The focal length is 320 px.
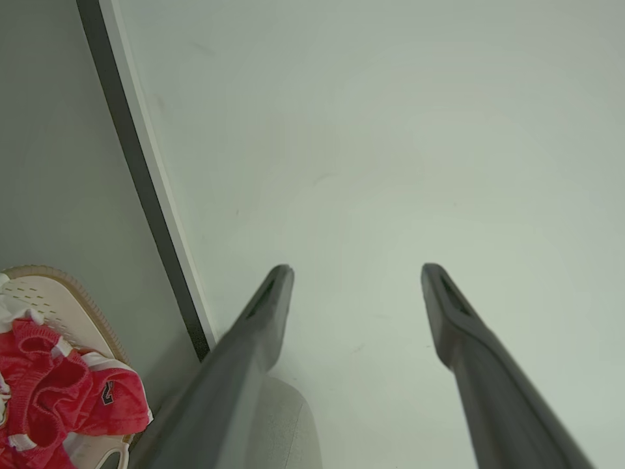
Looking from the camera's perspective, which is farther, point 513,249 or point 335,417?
point 335,417

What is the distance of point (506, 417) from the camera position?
2.09 inches

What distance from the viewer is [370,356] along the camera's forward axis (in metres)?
0.77

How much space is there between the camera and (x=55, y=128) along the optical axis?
1.701 feet

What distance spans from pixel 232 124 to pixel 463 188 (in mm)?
426

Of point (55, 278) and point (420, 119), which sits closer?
point (55, 278)

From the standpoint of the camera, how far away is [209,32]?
52.5cm

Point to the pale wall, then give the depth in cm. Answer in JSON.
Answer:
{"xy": [453, 131], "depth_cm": 50.7}

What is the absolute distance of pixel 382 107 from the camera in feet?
1.69

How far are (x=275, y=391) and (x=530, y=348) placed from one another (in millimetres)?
589

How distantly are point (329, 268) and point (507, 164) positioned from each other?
394 mm

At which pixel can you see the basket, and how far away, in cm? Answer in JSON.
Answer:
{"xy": [62, 306], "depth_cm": 39.5}

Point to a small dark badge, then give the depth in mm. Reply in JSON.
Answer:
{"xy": [107, 393], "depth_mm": 427}

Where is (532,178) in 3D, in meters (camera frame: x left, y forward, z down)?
(-0.381, 0.510, -0.098)

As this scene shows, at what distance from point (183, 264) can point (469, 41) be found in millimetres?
693

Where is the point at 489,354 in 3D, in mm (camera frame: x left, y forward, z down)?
(-39, 64, 26)

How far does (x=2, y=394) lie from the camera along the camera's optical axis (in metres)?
0.35

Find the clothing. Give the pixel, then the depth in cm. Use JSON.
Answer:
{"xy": [49, 390], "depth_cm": 38.7}

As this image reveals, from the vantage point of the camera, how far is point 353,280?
2.234 feet

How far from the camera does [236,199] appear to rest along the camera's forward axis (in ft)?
2.14

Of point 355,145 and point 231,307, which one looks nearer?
point 355,145
